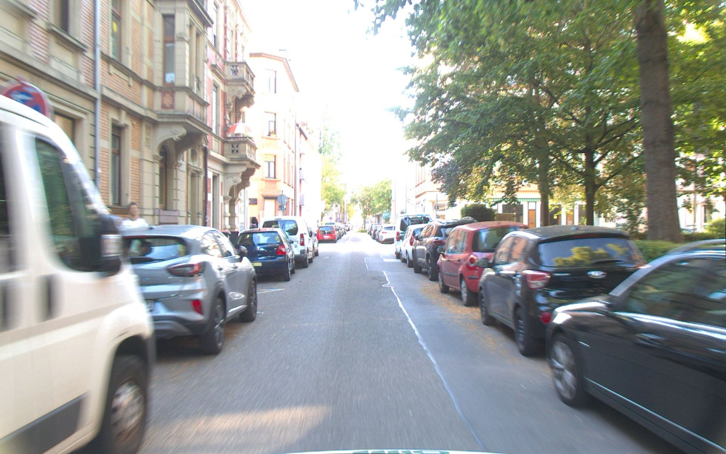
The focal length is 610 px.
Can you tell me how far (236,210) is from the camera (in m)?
30.8

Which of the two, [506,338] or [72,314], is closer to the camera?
[72,314]

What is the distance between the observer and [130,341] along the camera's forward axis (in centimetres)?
423

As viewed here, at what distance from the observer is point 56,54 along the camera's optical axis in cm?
1248

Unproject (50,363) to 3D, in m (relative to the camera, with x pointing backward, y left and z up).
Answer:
(-3.02, 1.57, -0.66)

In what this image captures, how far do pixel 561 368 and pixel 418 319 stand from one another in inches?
179

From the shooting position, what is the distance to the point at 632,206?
730 inches

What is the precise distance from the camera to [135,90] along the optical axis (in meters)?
17.1

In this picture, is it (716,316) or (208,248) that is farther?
(208,248)

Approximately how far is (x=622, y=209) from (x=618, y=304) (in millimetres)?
15481

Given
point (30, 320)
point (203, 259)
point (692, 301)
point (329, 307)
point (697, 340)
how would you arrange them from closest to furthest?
point (30, 320), point (697, 340), point (692, 301), point (203, 259), point (329, 307)

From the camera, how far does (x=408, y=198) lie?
6550cm

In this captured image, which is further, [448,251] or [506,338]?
[448,251]

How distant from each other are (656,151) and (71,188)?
1432 centimetres

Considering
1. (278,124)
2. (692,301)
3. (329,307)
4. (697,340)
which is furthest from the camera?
(278,124)

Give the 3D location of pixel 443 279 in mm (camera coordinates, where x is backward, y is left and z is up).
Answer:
(-14644, -1785, -1275)

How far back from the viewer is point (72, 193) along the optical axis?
11.1 ft

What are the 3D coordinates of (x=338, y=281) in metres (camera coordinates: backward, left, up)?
(-16.26, 0.81, -1.48)

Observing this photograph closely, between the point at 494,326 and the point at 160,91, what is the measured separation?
13354 mm

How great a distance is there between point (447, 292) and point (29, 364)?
12.2 metres

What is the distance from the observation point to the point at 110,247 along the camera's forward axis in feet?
12.0

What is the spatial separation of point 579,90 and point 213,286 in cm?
1255

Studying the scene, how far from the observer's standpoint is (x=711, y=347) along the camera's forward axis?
3.47 meters
